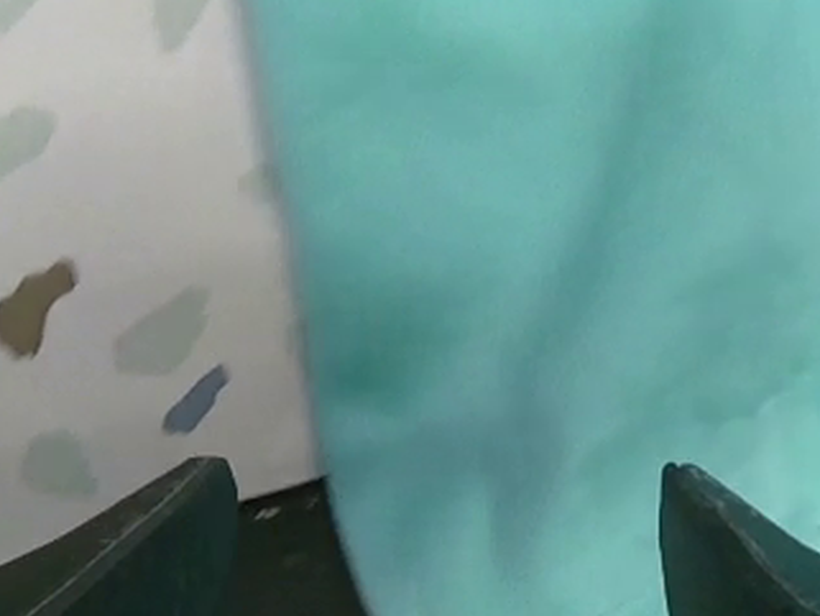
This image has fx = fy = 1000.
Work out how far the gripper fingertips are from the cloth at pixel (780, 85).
115 mm in a straight line.
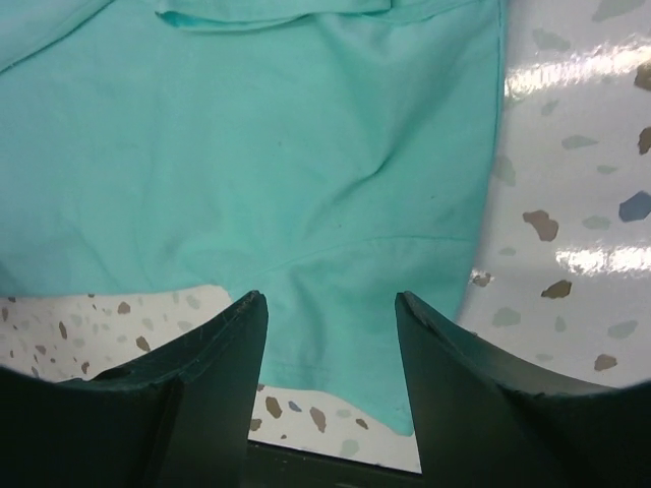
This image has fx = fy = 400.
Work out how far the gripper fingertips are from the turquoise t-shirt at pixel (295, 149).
138 mm in a straight line.
